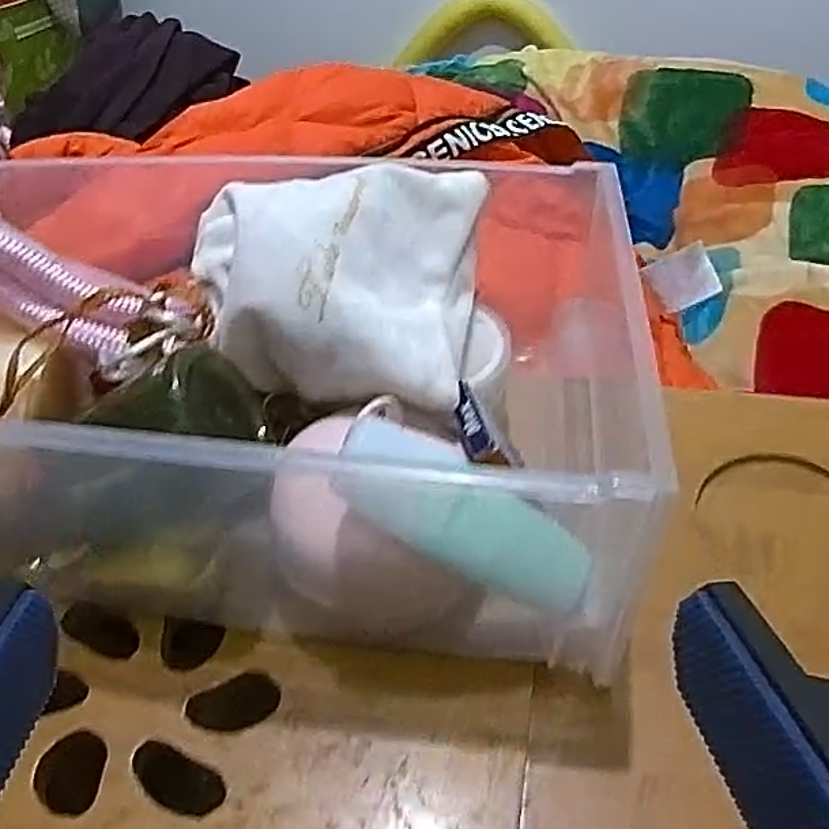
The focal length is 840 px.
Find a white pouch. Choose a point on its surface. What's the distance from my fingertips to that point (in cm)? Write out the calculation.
Where the fingertips would meet: pixel (365, 602), depth ~ 12.9 cm
White pouch: pixel (340, 281), depth ~ 23.9 cm
Forward = object depth - fingertip depth = 23.9 - 12.9 = 11.0 cm
Right of the fingertips ~ -0.6 cm
Down from the fingertips ~ -6.2 cm
Distance = sqrt(forward**2 + right**2 + down**2) = sqrt(11.0**2 + (-0.6)**2 + (-6.2)**2) = 12.6 cm
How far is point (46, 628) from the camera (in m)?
0.104
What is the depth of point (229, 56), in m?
1.194
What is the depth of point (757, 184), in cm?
72.9
